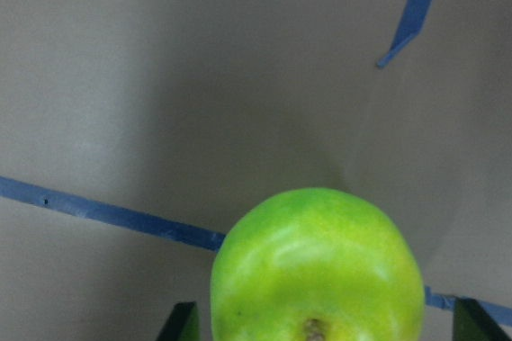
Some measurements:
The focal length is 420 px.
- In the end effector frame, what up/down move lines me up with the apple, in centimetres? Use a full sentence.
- On the wrist cam picture, the apple is away from where the fingers aim, vertically, by 1.9cm up.
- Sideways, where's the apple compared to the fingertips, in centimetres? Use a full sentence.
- Relative to the jaws, the side-to-side position of the apple is 0.4cm to the left.
